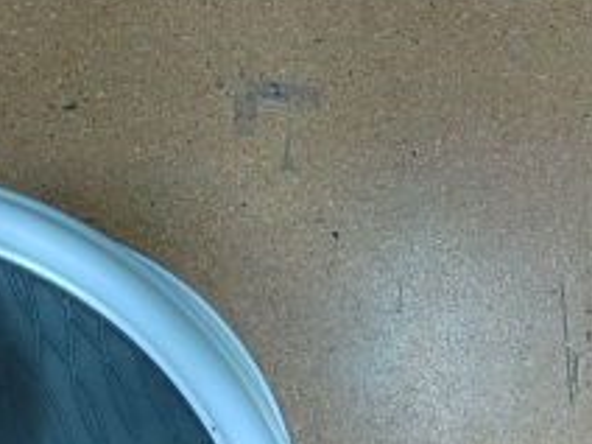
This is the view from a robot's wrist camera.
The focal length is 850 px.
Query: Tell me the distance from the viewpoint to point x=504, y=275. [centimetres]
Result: 44.0
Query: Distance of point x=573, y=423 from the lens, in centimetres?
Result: 43.5
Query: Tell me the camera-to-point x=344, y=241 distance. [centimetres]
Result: 43.7
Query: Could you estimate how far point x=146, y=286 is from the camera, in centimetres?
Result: 24.8
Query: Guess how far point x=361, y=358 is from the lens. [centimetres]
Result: 43.2
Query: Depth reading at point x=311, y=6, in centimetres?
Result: 44.7
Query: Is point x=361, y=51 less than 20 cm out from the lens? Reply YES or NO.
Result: NO
